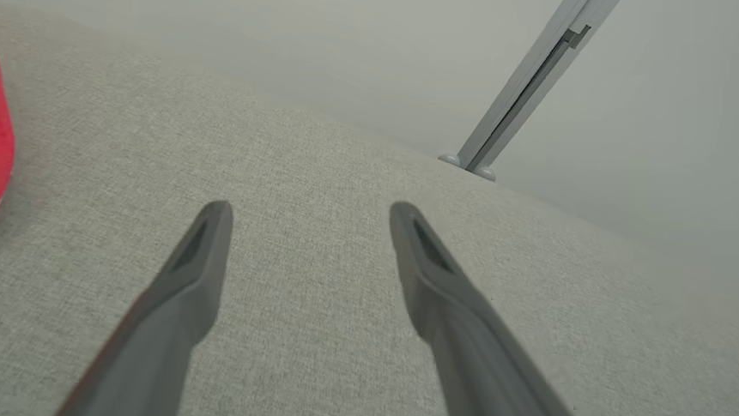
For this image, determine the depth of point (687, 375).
315 mm
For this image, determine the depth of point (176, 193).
237 mm
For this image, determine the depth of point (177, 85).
332 mm
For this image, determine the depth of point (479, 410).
65 mm
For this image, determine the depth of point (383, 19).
604 mm
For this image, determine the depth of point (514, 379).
66 mm
